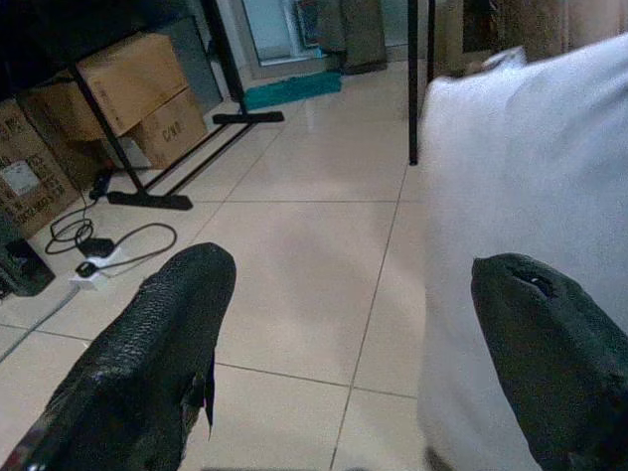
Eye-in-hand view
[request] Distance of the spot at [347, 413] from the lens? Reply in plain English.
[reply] 666 mm or so.
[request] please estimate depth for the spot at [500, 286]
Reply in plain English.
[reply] That's 88 mm.
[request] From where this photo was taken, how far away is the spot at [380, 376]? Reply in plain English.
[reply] About 705 mm from the camera.
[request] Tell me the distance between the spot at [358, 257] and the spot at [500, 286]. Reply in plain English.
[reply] Best guess: 847 mm.
